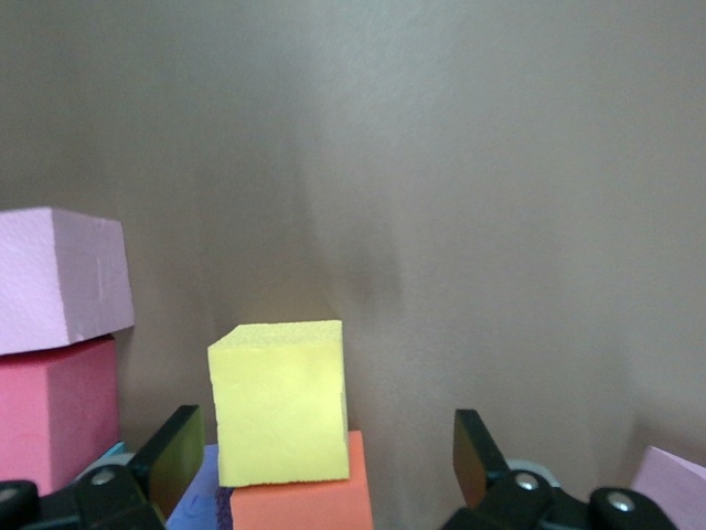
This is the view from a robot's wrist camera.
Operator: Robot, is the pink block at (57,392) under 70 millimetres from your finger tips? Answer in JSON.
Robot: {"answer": false}
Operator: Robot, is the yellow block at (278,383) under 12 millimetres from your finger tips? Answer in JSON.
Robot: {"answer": false}
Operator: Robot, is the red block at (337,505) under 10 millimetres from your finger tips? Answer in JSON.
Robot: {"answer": false}
